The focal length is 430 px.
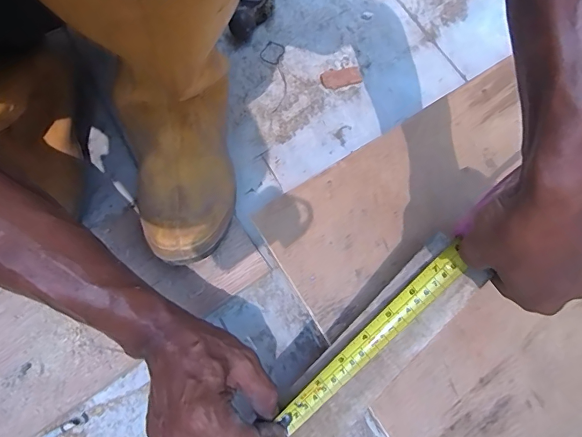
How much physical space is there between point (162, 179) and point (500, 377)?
359 millimetres

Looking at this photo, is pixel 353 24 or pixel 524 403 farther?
pixel 353 24

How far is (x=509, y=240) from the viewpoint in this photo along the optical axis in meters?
0.24

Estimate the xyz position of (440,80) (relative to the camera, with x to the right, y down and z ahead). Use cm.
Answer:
(18.7, -17.3, 54.1)

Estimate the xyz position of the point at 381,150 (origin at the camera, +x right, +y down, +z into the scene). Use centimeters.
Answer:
(9.2, -6.9, 43.9)

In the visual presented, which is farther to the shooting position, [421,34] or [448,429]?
[421,34]

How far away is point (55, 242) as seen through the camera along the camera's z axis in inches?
12.01

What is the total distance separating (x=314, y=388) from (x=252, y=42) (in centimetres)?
43.6

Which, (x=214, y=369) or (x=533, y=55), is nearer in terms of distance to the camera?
(x=533, y=55)

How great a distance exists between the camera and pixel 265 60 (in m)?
0.56

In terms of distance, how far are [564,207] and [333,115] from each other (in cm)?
34.4

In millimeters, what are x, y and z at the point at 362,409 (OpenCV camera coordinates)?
(56, 151, 341)

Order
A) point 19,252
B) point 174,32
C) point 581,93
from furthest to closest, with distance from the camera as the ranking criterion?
point 19,252
point 174,32
point 581,93

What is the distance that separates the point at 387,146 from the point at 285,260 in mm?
157

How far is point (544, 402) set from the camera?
1.191 ft

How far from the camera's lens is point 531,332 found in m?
0.37

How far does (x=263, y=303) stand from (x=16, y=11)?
0.35 metres

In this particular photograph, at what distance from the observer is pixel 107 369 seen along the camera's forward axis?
44.3 centimetres

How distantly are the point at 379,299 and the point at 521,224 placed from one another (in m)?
0.14

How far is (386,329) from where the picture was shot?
33.9 centimetres

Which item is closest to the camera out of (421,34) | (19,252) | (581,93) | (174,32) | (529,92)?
(581,93)

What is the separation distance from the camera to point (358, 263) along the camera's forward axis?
406 mm

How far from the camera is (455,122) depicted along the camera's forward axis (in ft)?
1.46
